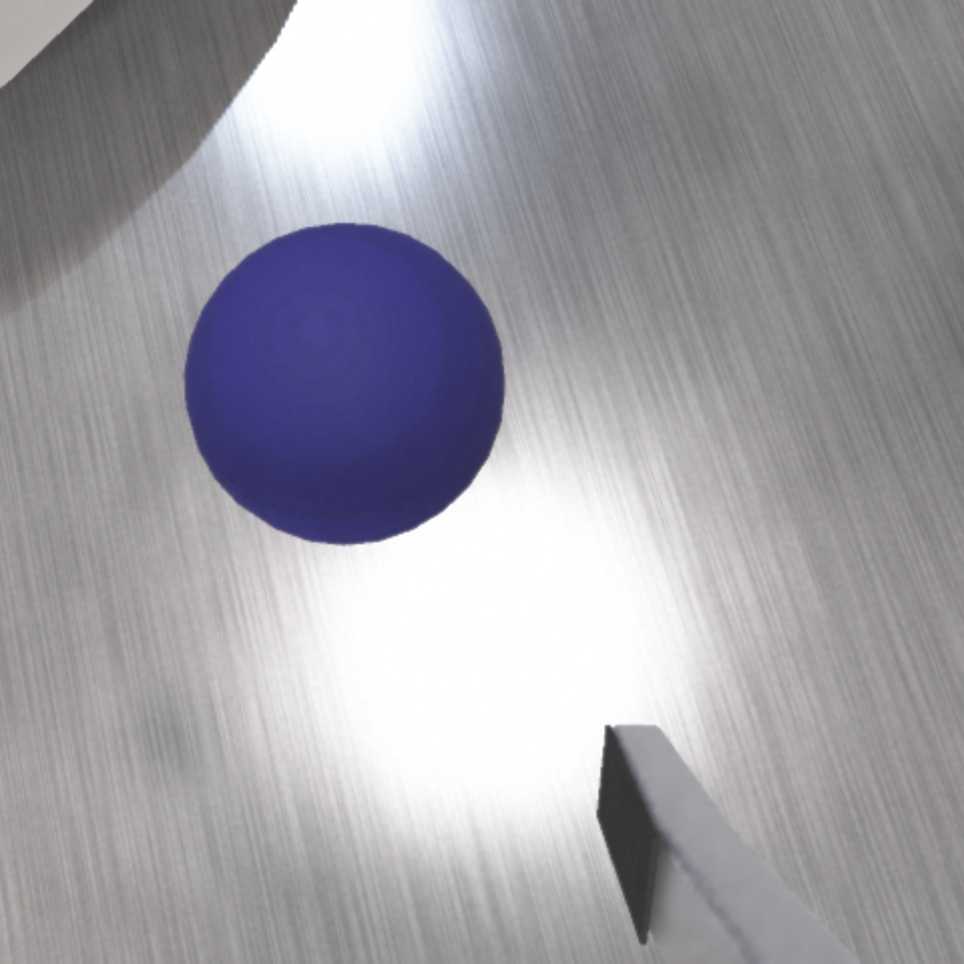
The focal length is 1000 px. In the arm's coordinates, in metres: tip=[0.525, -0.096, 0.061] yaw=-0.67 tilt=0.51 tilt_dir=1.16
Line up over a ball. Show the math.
Ball: at (344, 384)
Going straight down, the gripper lands at: (326, 746)
Offset right in the picture ≈ 0.008 m
Offset up in the picture ≈ 0.041 m
Picture right, in the arm's axes = (cos(yaw), sin(yaw)) = (cos(-0.67), sin(-0.67)) = (0.784, -0.621)
Picture up, in the arm's axes = (-sin(yaw), cos(yaw)) = (0.621, 0.784)
Move = offset right × picture right + offset up × picture up = 0.008 × (0.784, -0.621) + 0.041 × (0.621, 0.784) = (0.032, 0.027) m
Target = tip + move = (0.525, -0.096) + (0.032, 0.027) = (0.557, -0.069) m
Length of the move = √(0.032² + 0.027²) = 0.042 m
Lined up before moving (within 0.02 m)? 0.042 ≥ 0.02, so no
